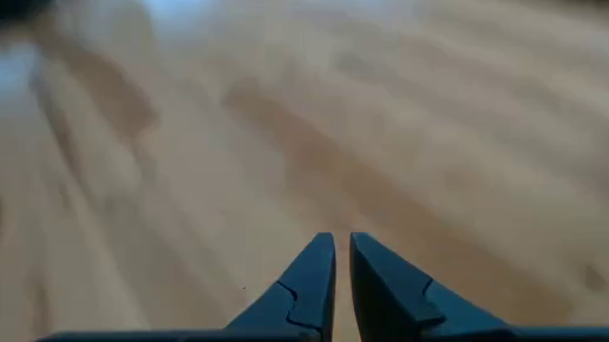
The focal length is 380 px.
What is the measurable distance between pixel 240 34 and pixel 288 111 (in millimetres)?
154

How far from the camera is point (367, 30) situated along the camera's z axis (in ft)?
1.205

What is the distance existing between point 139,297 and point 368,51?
0.268 meters

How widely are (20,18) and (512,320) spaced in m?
0.741

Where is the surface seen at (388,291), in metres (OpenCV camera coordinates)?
(0.015, 0.022, 0.069)

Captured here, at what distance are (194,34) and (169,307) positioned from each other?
324mm

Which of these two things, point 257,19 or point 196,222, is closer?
point 196,222

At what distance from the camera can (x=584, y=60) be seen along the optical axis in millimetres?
279

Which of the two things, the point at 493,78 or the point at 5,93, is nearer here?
the point at 493,78

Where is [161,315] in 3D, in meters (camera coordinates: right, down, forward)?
(-0.082, 0.082, 0.215)

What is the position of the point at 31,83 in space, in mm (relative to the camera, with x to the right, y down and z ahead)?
(-318, -102, 445)

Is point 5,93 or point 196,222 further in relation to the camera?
point 5,93

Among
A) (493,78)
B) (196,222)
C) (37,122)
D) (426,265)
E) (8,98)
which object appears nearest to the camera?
(426,265)

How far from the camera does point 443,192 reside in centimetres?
22.9

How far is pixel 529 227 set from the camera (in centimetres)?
20.3

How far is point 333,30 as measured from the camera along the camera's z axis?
14.97 inches

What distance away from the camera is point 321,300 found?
66mm

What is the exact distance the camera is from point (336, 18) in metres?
0.395

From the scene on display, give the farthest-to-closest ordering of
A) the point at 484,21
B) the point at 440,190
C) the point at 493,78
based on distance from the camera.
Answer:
the point at 484,21
the point at 493,78
the point at 440,190

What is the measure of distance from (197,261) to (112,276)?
0.057 m

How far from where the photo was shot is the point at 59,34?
1.717 feet

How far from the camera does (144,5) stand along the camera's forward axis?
52.8 cm

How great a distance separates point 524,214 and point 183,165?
0.234 meters
